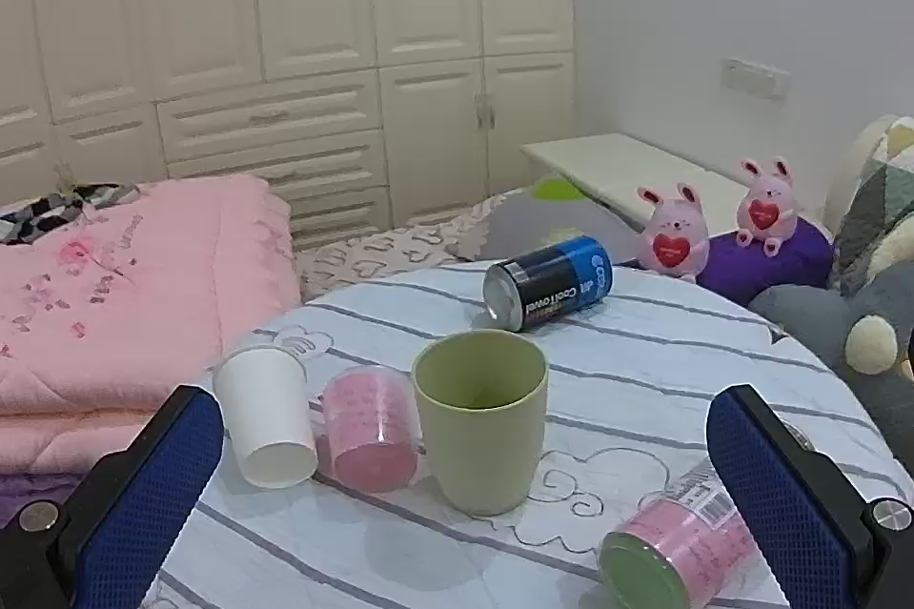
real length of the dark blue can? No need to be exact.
12 centimetres.
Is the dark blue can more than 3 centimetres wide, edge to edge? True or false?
True.
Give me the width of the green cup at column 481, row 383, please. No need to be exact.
7 centimetres.
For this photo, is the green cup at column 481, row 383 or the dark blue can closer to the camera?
The green cup.
